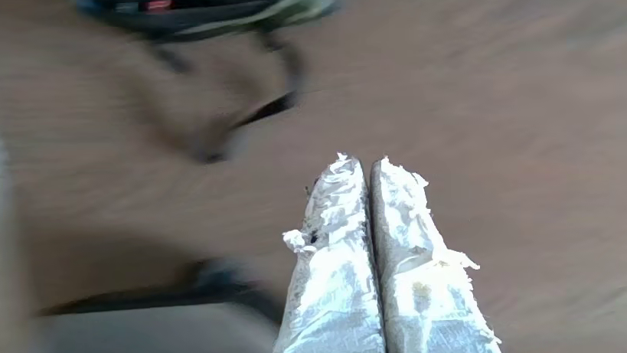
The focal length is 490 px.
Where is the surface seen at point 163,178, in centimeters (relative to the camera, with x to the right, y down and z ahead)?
(-23.6, 0.3, 77.8)

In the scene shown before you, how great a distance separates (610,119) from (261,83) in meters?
0.472

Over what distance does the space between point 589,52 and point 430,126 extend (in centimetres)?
21.6

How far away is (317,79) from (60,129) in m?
0.441

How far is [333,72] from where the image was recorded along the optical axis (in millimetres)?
704

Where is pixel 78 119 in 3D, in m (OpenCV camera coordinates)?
(-0.381, -0.093, 0.808)

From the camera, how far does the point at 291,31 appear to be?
2.346 feet

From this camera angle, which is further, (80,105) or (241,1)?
(80,105)

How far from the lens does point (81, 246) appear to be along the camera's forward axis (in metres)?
0.825

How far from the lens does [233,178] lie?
75.1 cm

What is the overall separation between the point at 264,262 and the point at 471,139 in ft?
1.153

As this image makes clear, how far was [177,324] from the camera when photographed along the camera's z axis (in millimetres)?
506

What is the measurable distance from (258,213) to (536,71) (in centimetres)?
43.3

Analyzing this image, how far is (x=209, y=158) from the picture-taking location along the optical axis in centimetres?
75.8

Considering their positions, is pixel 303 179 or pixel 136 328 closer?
pixel 136 328

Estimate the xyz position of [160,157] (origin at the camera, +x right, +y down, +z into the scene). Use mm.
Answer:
(-240, -30, 777)

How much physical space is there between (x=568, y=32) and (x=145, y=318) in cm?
61.2

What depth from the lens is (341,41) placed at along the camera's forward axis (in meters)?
0.698

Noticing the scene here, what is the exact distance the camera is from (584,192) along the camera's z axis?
2.068 feet

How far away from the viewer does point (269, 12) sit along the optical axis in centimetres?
57.6
